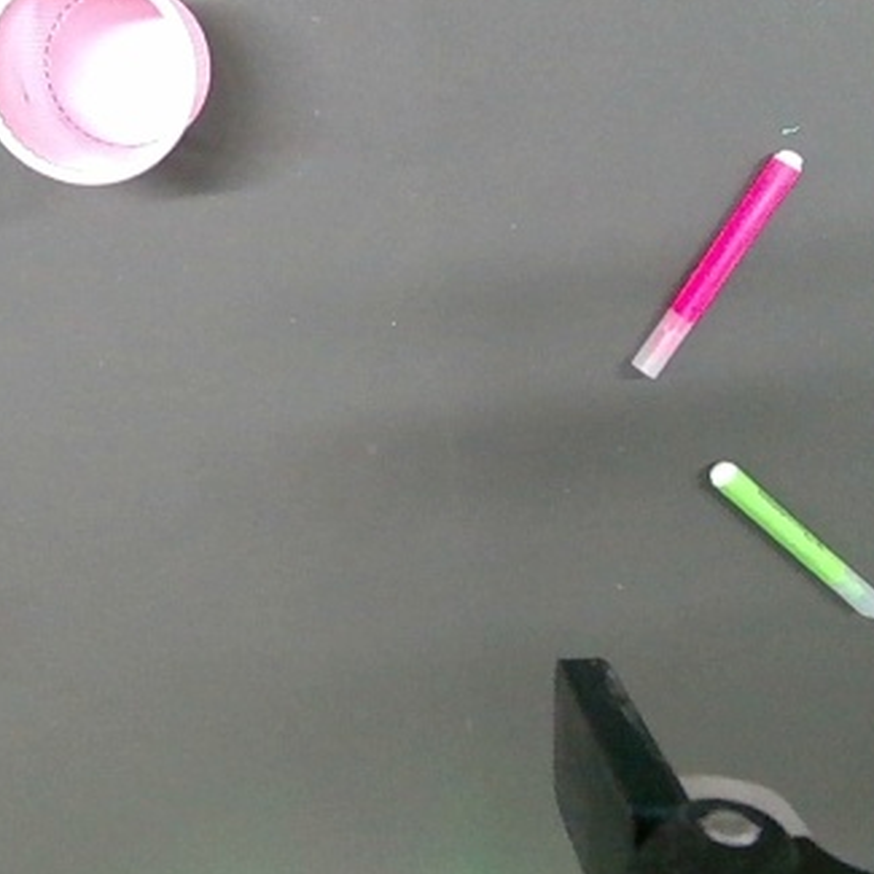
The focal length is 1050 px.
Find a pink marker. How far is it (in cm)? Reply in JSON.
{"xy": [781, 176], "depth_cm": 52.1}
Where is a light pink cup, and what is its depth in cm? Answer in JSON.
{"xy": [87, 55], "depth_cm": 50.2}
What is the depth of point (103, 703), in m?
0.61
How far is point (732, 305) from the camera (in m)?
0.54
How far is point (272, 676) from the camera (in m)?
0.60
